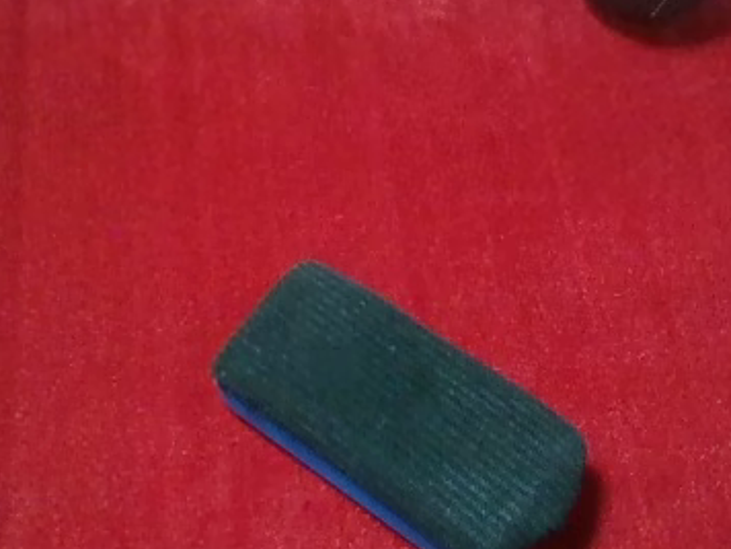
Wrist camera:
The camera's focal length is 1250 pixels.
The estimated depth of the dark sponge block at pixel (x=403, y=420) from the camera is 37 cm.
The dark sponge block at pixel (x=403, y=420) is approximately 6 cm in width.
